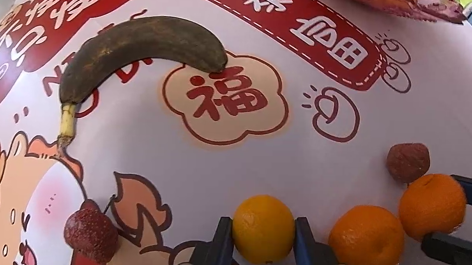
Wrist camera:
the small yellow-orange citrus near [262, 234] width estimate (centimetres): 3.0
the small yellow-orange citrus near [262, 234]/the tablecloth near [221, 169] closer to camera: small yellow-orange citrus
